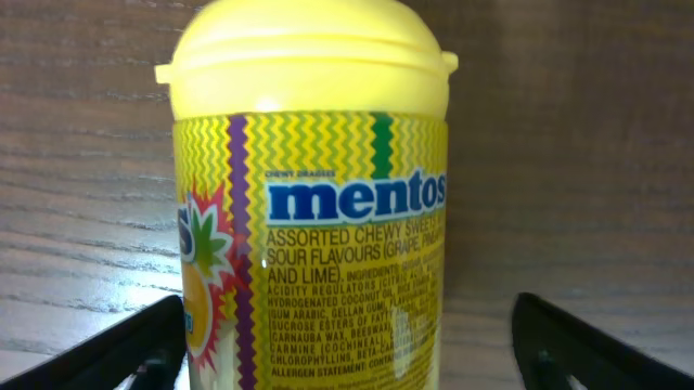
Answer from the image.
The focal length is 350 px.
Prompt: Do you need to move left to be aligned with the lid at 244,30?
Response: Yes

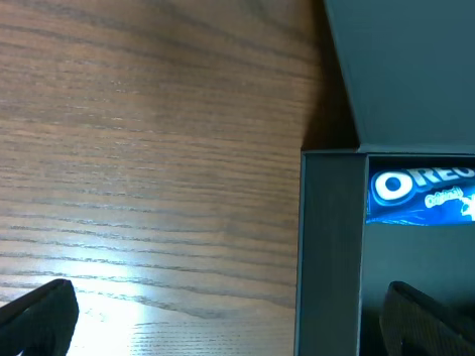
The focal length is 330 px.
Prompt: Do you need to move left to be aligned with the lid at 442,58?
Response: No

